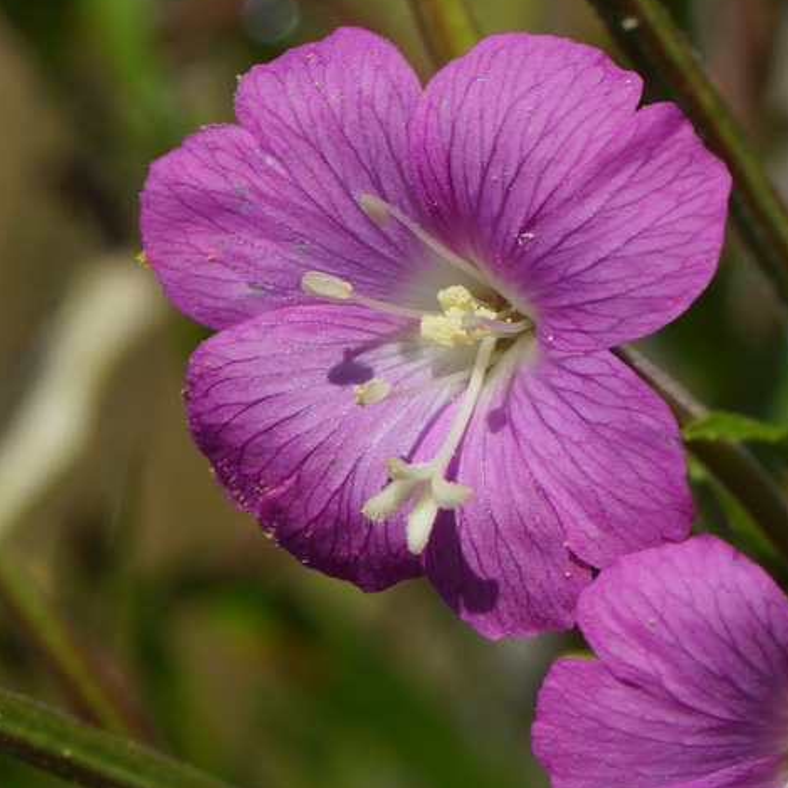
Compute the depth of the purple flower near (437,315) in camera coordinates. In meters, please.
0.112 m
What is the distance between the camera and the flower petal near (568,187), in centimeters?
10.5 cm
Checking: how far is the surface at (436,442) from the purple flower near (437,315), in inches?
0.3 in
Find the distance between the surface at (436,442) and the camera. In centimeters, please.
10.8 cm
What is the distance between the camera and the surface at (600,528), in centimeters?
10.3 cm
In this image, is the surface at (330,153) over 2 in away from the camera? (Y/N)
Y
